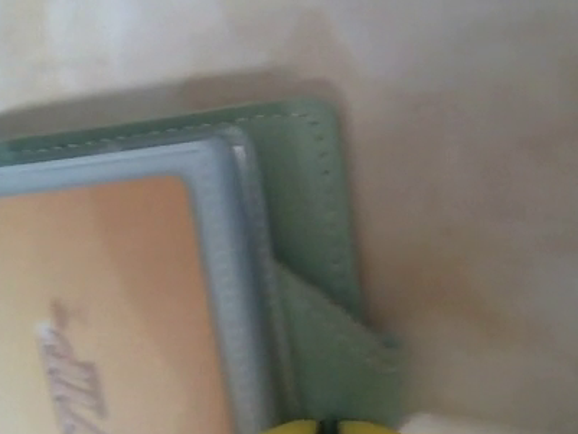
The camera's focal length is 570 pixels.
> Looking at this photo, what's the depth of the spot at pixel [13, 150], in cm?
11.2 cm.
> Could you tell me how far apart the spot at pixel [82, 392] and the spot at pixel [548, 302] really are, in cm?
8.0 cm.
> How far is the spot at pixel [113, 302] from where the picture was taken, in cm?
9.5 cm.
